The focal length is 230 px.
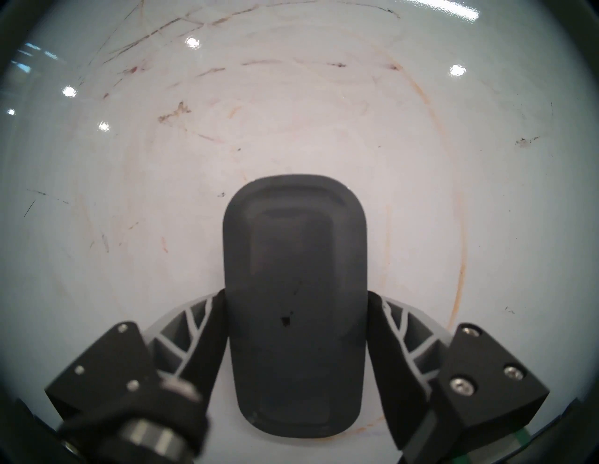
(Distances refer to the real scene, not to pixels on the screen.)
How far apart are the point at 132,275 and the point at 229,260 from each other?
78 millimetres

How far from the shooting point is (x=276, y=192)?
91 mm

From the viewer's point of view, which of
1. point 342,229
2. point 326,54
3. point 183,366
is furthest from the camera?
point 326,54

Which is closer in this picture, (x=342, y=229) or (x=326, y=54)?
(x=342, y=229)

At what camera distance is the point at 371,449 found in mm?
119

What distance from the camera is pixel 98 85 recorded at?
12.2 centimetres

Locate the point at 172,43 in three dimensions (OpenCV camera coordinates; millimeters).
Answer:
(-78, -116, 118)

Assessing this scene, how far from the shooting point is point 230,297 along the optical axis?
9.5 centimetres

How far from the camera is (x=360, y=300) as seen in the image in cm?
9.3

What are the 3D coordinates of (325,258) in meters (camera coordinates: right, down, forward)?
(0.011, 0.011, 0.090)

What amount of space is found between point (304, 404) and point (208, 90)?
0.165 m

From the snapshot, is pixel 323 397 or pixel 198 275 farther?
pixel 198 275

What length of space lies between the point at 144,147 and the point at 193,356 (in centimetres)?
11.8

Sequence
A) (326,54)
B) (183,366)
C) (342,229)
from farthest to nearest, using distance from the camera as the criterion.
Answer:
(326,54), (342,229), (183,366)

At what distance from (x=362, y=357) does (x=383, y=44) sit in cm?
15.9

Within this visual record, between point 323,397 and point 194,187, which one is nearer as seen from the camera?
point 323,397

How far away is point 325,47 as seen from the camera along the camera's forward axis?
0.112 m

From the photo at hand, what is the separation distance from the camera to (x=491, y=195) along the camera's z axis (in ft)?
0.355

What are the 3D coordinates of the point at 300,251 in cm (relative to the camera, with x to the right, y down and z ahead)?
(0.1, 0.9, 9.0)

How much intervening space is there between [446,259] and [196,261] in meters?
0.132

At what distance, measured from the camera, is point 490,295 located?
0.110 meters

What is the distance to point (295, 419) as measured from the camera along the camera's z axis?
92mm

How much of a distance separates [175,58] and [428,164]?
15.7cm
